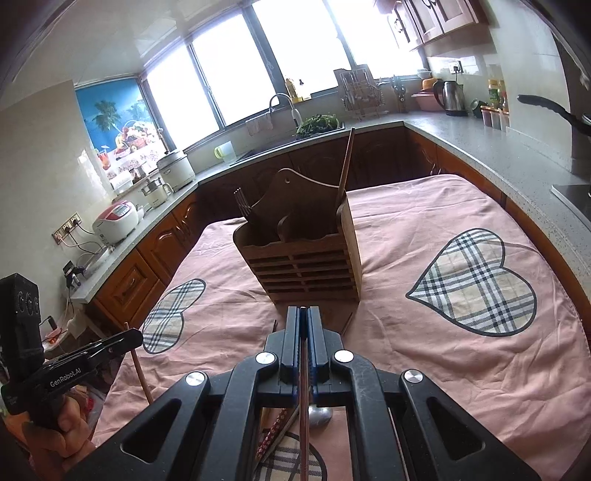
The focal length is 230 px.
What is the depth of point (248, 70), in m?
1.51
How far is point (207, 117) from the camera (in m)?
1.82
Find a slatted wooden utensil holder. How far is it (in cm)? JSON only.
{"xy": [313, 261], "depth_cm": 28.0}
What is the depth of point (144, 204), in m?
1.39
